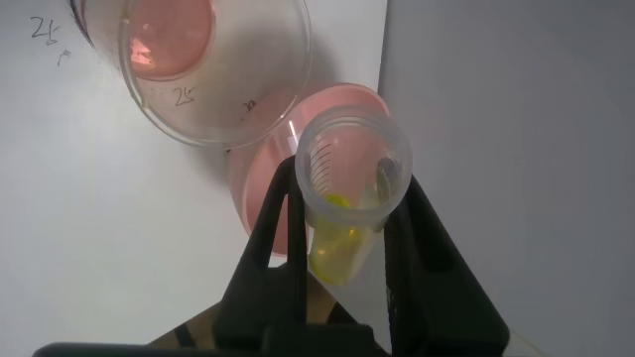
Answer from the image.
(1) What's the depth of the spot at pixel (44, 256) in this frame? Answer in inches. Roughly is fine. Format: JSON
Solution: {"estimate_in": 9}
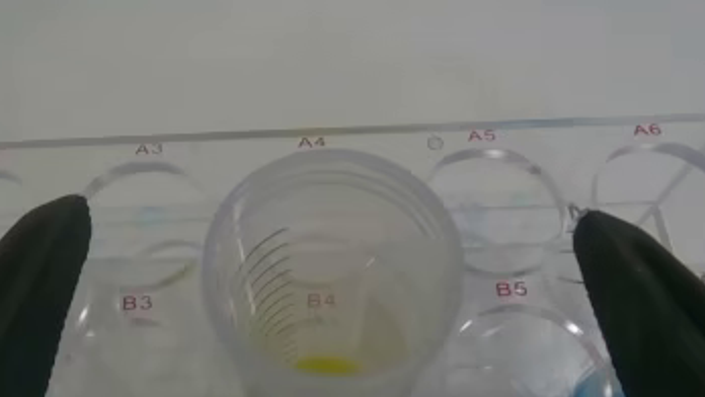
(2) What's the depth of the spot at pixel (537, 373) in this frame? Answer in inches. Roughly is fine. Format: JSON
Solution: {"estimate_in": 7}
